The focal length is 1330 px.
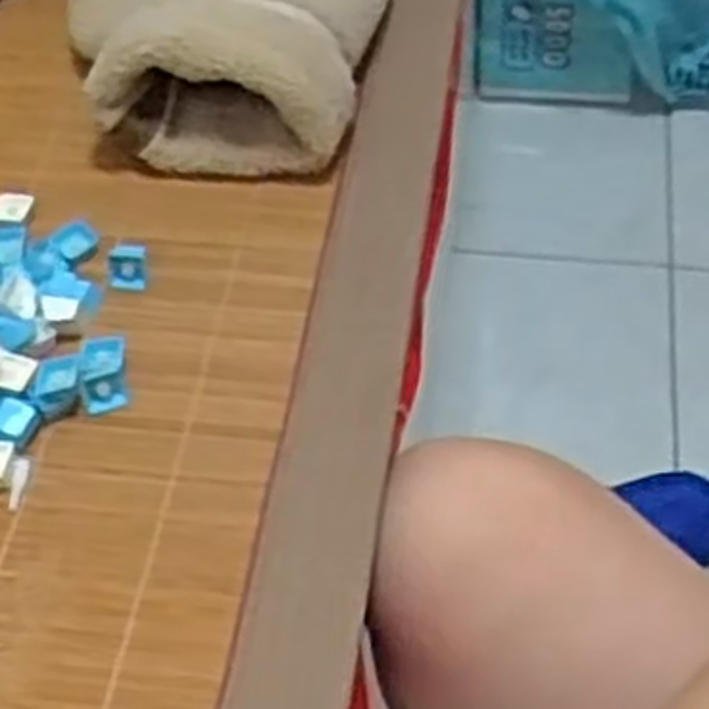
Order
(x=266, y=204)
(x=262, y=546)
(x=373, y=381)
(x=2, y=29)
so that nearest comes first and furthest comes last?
(x=262, y=546) < (x=373, y=381) < (x=266, y=204) < (x=2, y=29)

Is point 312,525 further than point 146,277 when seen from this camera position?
No

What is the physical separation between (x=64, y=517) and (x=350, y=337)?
5.79 inches

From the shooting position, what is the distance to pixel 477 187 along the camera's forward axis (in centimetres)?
135.1

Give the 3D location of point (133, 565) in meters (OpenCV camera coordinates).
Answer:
(-0.086, 0.082, 0.527)

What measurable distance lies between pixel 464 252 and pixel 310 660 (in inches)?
32.03

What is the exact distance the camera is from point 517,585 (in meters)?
0.54

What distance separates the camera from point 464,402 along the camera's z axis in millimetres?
1199

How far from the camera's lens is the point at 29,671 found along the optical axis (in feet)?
1.65

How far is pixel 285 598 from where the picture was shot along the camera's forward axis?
52.1cm

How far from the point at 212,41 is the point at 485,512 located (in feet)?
0.84

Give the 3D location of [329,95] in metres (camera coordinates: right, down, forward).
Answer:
(-0.012, -0.127, 0.646)

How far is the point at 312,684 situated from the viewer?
0.50m

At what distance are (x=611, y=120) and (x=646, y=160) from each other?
0.06m

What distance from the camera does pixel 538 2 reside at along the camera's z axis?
129.0cm

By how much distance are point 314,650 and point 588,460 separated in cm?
72.2

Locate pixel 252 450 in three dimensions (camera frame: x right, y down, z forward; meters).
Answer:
(-0.042, 0.040, 0.560)

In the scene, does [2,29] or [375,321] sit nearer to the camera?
[375,321]

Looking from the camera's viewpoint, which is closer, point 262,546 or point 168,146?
point 262,546

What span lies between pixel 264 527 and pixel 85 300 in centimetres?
14.2

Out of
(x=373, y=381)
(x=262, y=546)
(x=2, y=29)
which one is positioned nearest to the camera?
(x=262, y=546)

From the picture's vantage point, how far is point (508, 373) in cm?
120.9

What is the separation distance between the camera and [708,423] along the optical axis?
115.9cm
